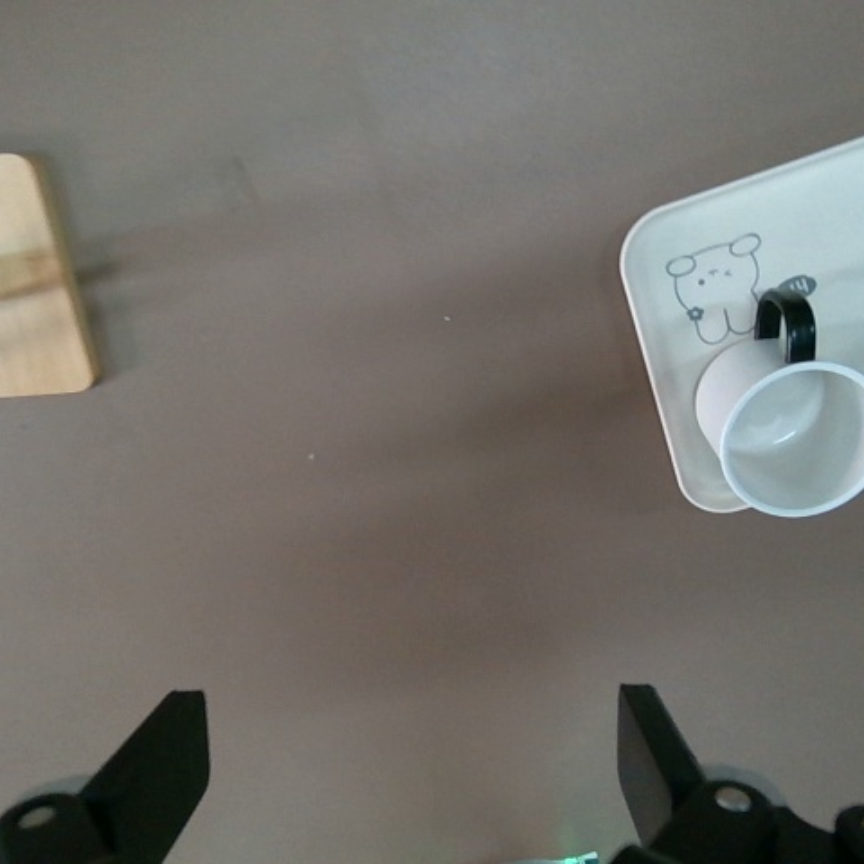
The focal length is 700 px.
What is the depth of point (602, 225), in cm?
43.9
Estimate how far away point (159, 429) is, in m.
0.513
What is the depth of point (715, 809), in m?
0.102
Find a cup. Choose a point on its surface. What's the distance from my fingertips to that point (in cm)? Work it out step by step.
Where the fingertips would meet: at (417, 703), depth: about 16.4 cm
Cup: at (798, 427), depth: about 47.8 cm
Forward = object depth - fingertip depth = 47.8 - 16.4 = 31.4 cm
Right of the fingertips: about 24.3 cm
Down from the fingertips: about -7.1 cm
Straight-line distance = sqrt(forward^2 + right^2 + down^2) = sqrt(31.4^2 + 24.3^2 + (-7.1)^2) = 40.3 cm
